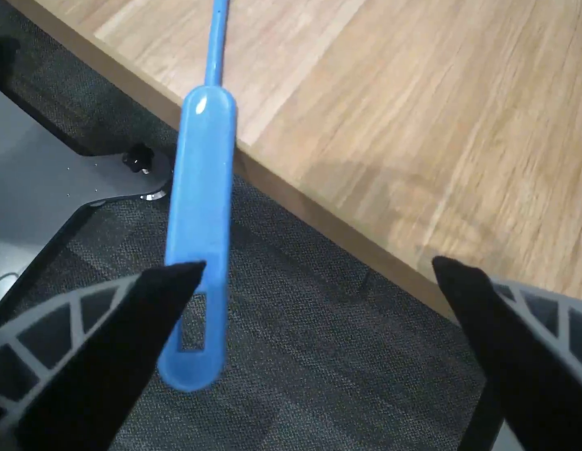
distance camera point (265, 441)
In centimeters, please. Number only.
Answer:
83.1
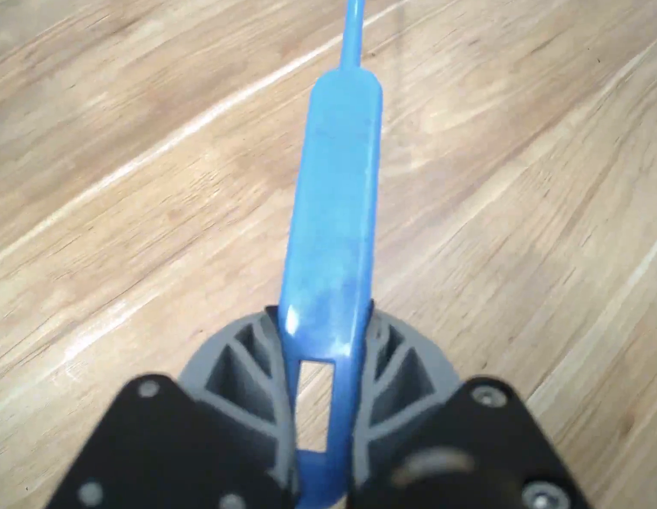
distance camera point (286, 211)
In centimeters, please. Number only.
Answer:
25.7
